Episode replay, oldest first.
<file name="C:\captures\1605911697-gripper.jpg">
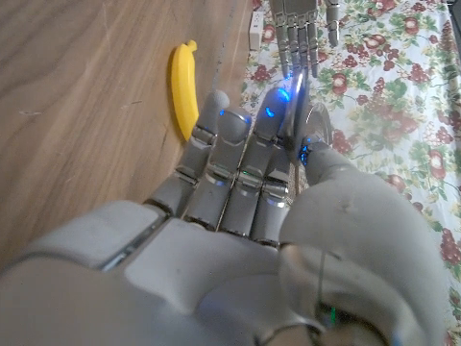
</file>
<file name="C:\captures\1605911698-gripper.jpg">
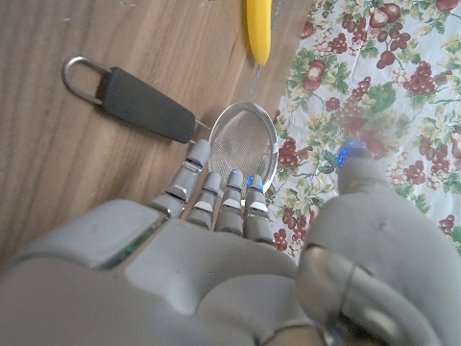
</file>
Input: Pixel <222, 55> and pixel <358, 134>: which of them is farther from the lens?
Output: Pixel <358, 134>
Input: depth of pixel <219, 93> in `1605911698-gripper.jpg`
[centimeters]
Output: Approximately 30.8 cm
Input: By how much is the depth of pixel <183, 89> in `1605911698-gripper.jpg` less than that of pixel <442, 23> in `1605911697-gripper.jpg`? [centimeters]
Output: 55.1 cm
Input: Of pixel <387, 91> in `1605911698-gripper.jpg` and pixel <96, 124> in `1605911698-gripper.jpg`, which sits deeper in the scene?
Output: Pixel <387, 91> in `1605911698-gripper.jpg`
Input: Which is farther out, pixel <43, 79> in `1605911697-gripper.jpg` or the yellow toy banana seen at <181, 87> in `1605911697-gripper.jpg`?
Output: The yellow toy banana seen at <181, 87> in `1605911697-gripper.jpg`
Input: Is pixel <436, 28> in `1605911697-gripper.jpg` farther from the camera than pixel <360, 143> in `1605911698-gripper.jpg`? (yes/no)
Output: Yes
